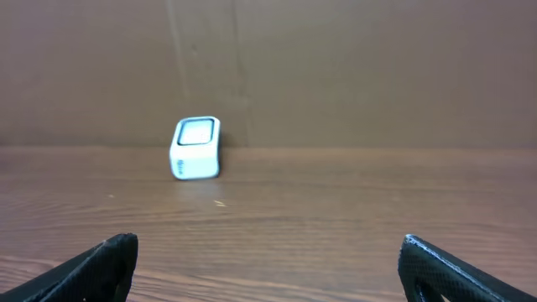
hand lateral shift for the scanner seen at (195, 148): 13.9 centimeters to the left
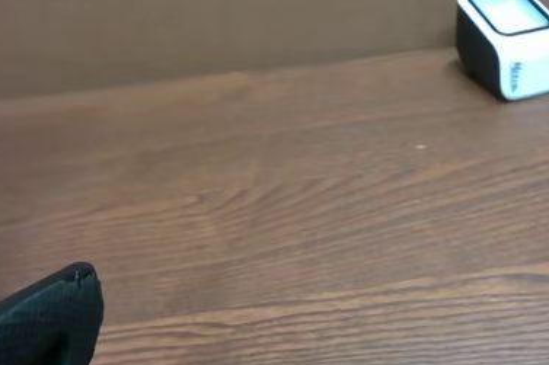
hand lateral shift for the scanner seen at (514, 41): 17.1 centimeters to the right
